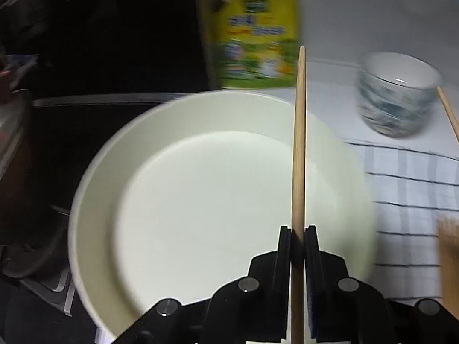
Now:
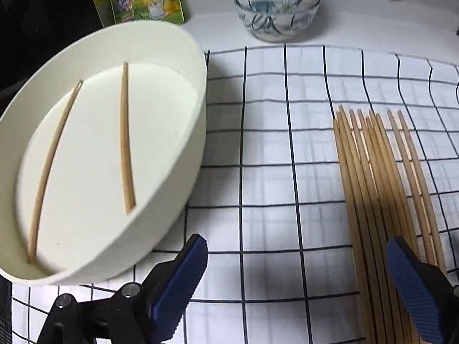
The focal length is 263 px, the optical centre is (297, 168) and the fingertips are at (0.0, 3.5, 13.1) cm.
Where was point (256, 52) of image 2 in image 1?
[378, 151]
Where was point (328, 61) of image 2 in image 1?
[433, 168]
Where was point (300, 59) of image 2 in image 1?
[412, 164]
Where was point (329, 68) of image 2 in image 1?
[433, 175]
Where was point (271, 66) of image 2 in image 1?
[390, 168]
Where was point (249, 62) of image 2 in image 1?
[372, 160]
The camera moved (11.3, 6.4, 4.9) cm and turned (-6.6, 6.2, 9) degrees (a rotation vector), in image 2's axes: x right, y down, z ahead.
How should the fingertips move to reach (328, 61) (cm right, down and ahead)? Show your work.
Match in image 1: (433, 168)
Lens distortion: too large to triangulate
Depth by eye ≈ 29.6 cm
Right of the camera ≈ 3.7 cm
Down from the camera ≈ -12.9 cm
From the fingertips = (right, down, depth) - fingertips = (3.7, -12.9, 29.6) - (0.0, 3.5, 13.1) = (3.7, -16.4, 16.5) cm
Would the fingertips close on that exact spot? no
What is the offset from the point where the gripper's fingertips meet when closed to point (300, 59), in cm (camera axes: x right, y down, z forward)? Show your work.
Match in image 1: (412, 164)
Lens distortion: too large to triangulate
Depth by eye ≈ 29.5 cm
Right of the camera ≈ 0.3 cm
Down from the camera ≈ -13.1 cm
From the fingertips = (right, down, depth) - fingertips = (0.3, -13.1, 29.5) - (0.0, 3.5, 13.1) = (0.3, -16.6, 16.4) cm
Would the fingertips close on that exact spot? no
